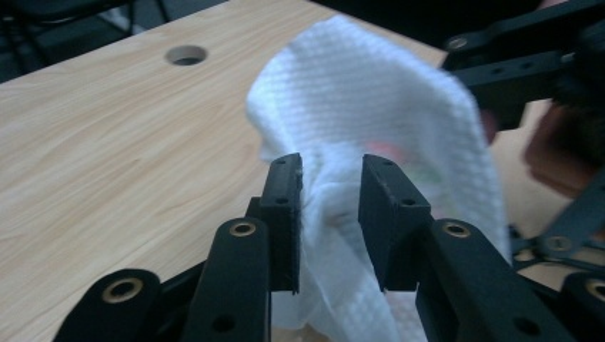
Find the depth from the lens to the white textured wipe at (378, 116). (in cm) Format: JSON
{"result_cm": 11.4}

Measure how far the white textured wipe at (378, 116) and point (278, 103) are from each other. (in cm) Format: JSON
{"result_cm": 3.8}

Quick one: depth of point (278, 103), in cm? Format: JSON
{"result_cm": 12.0}

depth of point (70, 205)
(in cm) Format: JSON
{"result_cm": 22.9}

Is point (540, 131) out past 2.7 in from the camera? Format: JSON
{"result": true}

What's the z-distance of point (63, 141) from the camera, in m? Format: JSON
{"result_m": 0.271}

